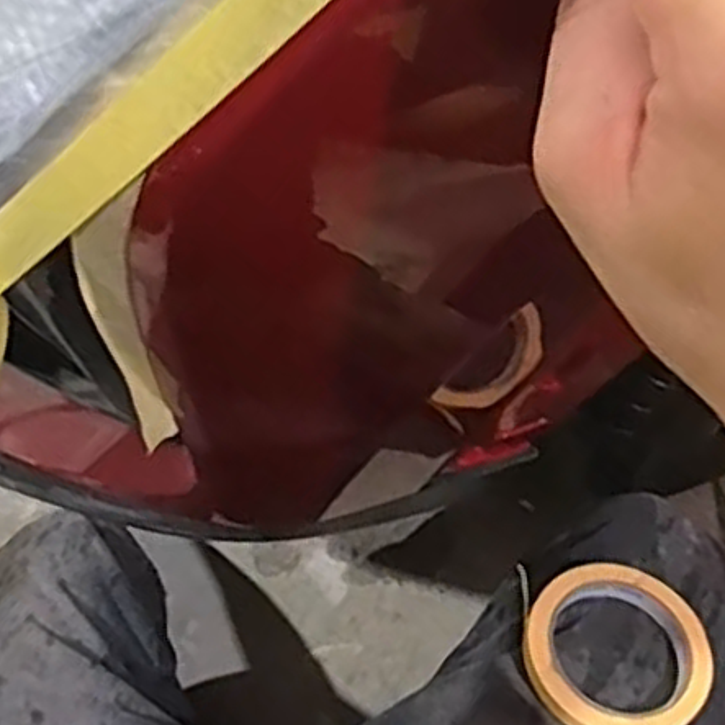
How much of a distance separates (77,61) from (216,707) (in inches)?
28.45

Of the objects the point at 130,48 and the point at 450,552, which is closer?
the point at 130,48

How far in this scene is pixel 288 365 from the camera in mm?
574

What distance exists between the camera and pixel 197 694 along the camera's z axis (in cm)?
85.0

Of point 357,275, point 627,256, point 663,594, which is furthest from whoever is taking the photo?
point 663,594

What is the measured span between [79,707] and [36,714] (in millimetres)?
26

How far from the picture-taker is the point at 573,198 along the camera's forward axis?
18.9 centimetres

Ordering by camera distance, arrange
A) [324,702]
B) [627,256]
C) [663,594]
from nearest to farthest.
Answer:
1. [627,256]
2. [663,594]
3. [324,702]

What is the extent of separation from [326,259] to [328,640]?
45.1 cm

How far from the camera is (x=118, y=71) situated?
22.4 centimetres

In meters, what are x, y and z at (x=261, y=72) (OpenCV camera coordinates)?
(-0.022, -0.063, 0.224)

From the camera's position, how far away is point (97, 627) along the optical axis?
0.706 meters

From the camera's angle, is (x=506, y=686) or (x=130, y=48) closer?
(x=130, y=48)

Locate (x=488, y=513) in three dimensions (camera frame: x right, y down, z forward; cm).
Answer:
(11.4, 13.6, 91.8)

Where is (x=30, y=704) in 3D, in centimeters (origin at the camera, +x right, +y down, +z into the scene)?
(-20.9, 21.6, 63.1)

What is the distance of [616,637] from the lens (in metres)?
0.590

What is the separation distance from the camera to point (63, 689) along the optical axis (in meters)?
0.642

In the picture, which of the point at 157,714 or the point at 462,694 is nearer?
the point at 462,694

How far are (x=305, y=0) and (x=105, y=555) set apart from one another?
0.617 meters

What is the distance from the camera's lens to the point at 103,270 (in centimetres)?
27.8

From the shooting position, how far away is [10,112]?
0.224m

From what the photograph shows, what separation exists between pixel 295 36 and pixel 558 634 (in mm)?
453

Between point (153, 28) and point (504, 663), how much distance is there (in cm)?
46.0
